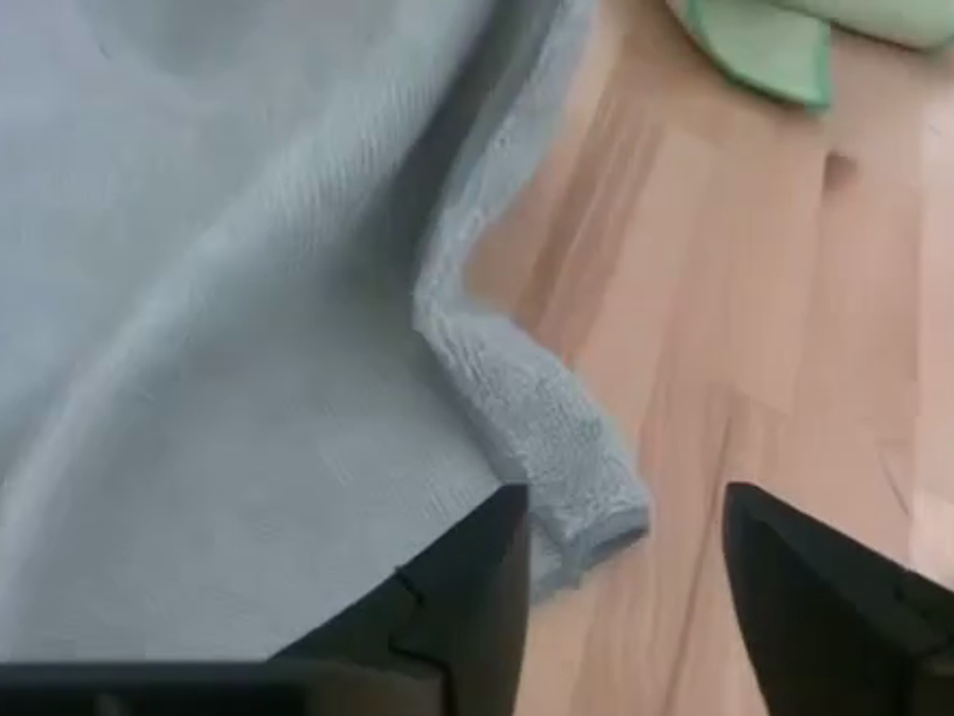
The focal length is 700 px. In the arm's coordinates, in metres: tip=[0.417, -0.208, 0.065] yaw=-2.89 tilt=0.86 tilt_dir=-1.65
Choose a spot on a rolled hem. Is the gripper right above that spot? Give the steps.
Rolled hem: at (540, 443)
Spot straight below the gripper: (504, 599)
Offset right in the image ≈ 0.005 m
Offset up in the image ≈ 0.038 m
Image right, in the arm's axes = (cos(yaw), sin(yaw)) = (cos(-2.89), sin(-2.89)) = (-0.969, -0.249)
Image up, in the arm's axes = (-sin(yaw), cos(yaw)) = (0.249, -0.969)
Move = offset right * image right + offset up * image up = 0.005 * (-0.969, -0.249) + 0.038 * (0.249, -0.969) = (0.005, -0.038) m
New position = tip + move = (0.417, -0.208) + (0.005, -0.038) = (0.422, -0.246) m
Length of the move = sqrt(0.005^2 + (-0.038)^2) = 0.038 m
Lined up (within 0.02 m)? 0.038 >= 0.02, so no
